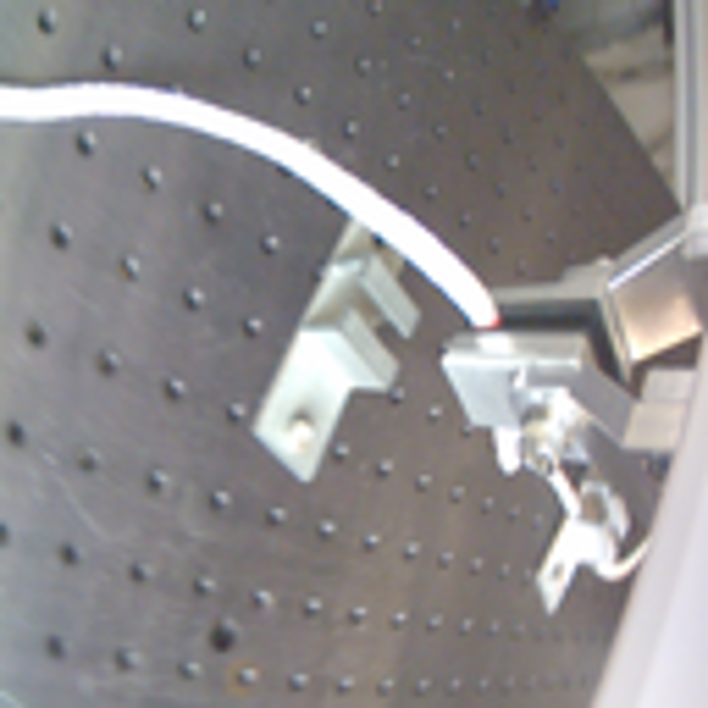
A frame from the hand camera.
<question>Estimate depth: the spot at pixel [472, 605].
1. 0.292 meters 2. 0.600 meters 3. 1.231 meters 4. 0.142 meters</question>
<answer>1</answer>
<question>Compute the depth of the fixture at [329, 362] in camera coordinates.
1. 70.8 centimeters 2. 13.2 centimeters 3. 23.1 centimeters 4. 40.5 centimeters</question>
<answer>3</answer>
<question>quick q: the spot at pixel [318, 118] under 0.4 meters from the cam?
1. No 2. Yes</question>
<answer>2</answer>
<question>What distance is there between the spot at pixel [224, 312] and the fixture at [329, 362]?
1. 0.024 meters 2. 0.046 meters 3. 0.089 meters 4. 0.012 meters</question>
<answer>2</answer>
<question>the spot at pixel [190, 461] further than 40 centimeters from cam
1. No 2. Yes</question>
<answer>1</answer>
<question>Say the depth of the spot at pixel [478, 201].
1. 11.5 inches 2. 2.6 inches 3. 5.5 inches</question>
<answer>1</answer>
